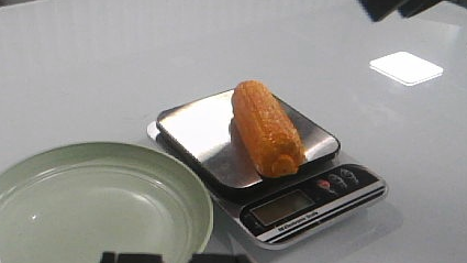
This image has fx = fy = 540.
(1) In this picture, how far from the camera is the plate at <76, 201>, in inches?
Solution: About 18.8in.
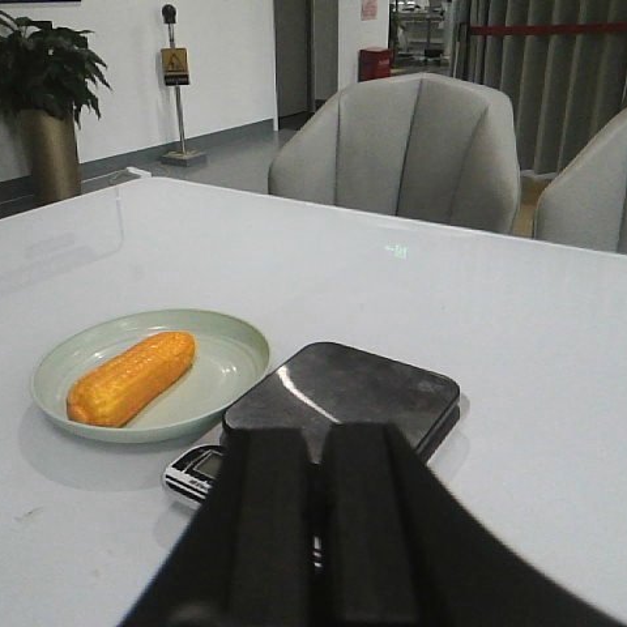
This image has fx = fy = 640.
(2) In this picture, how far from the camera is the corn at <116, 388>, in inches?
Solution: About 19.0in.
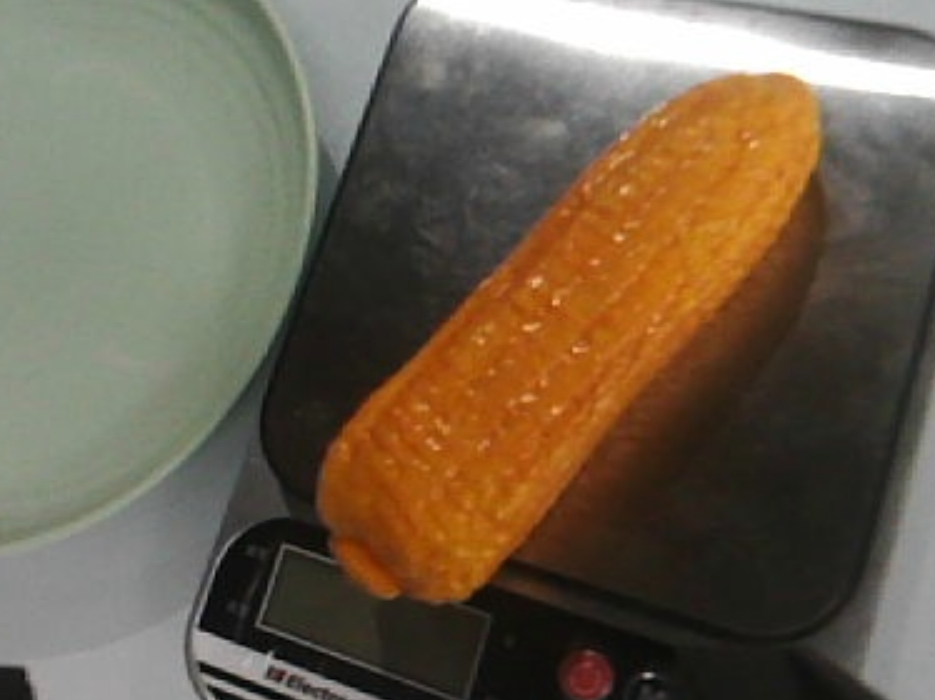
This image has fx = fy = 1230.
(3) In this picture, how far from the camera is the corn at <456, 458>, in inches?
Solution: About 9.4in.
